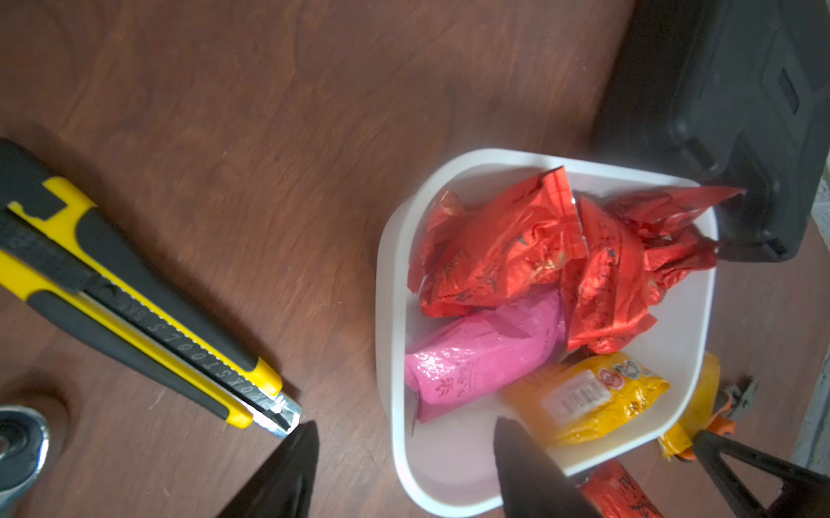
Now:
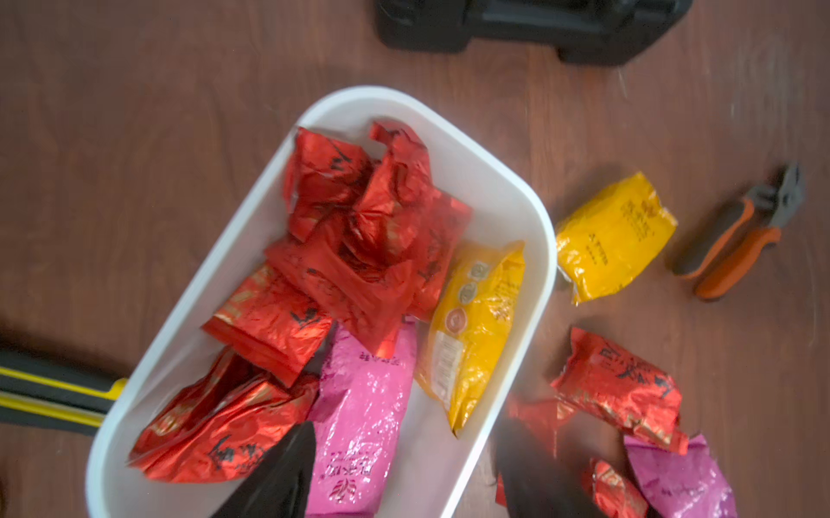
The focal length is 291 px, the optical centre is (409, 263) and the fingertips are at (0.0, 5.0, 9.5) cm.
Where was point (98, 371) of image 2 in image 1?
[241, 343]
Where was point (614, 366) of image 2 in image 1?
[628, 496]
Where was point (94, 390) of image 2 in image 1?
[232, 362]
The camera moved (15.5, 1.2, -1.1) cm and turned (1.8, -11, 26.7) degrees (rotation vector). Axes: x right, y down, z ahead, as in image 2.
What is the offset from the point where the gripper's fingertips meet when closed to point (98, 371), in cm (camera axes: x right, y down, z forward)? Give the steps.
Match in image 1: (241, 343)
Lens distortion: small
Without the rotation = (241, 343) rotated by (-1.8, 11, -26.7) degrees = (356, 397)
Shift in x = 356 − 98 = 258 px
Pixels from centre = 356 − 409 = -53 px
Depth = (focal length × move right − pixels from centre × move ahead) ÷ shift = (291 × 15.5 − (-53) × (-1.1)) ÷ 258 = (4510.5 − 58.3) ÷ 258 = 4452.2 ÷ 258 = 17.3 cm
Right of the camera ≈ -18.6 cm
Down from the camera ≈ 6.0 cm
Offset = (right, down, depth) − fingertips = (-18.6, 6.0, 17.3) − (0.0, 5.0, 9.5) = (-18.6, 1.0, 7.8) cm
Would closing now pinch that exact spot? no
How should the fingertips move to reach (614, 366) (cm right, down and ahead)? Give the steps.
Match in image 1: (628, 496)
Lens distortion: small
Without the rotation = (628, 496) rotated by (-1.8, 11, -26.7) degrees = (853, 397)
Shift in x = 853 − 614 = 239 px
Pixels from centre = 853 − 409 = 444 px
Depth = (focal length × move right − pixels from centre × move ahead) ÷ shift = (291 × 15.5 − 444 × (-1.1)) ÷ 239 = (4510.5 − (-488.4)) ÷ 239 = 4998.9 ÷ 239 = 20.9 cm
Right of the camera ≈ 14.8 cm
Down from the camera ≈ 6.9 cm
Offset = (right, down, depth) − fingertips = (14.8, 6.9, 20.9) − (0.0, 5.0, 9.5) = (14.8, 1.9, 11.4) cm
Would closing now pinch that exact spot? no
